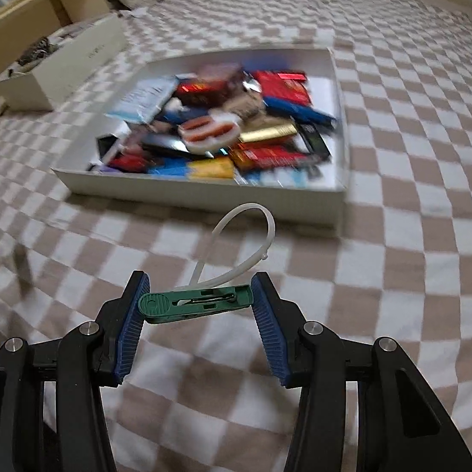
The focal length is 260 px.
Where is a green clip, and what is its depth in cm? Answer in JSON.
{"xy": [173, 305], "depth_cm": 10.4}
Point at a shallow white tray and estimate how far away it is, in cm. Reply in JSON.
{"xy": [317, 203], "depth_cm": 17.9}
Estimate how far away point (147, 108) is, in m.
0.310
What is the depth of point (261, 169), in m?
0.222
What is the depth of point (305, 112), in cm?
25.2
